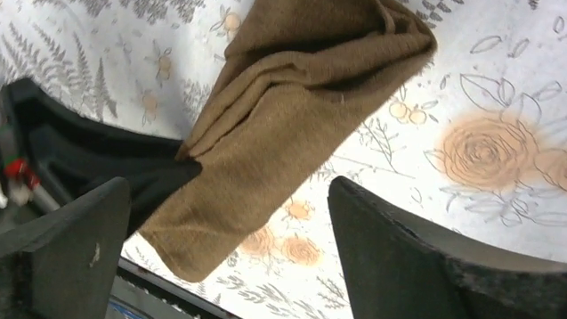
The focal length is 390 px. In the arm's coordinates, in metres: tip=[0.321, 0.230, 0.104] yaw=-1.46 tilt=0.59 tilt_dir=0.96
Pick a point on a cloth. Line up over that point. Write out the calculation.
Cloth: pixel (330, 45)
Where the gripper would land: (287, 117)
Offset right in the picture: about 0.015 m
Offset up in the picture: about 0.036 m
Picture right, in the arm's axes = (cos(yaw), sin(yaw)) = (cos(-1.46), sin(-1.46)) = (0.111, -0.994)
Picture up, in the arm's axes = (-sin(yaw), cos(yaw)) = (0.994, 0.111)
Move = offset right * picture right + offset up * picture up = 0.015 * (0.111, -0.994) + 0.036 * (0.994, 0.111) = (0.037, -0.011) m
Target = tip + move = (0.321, 0.230) + (0.037, -0.011) = (0.358, 0.219) m
Distance to move = sqrt(0.037^2 + (-0.011)^2) = 0.039 m
Lined up already (within 0.02 m)? 0.039 >= 0.02, so no
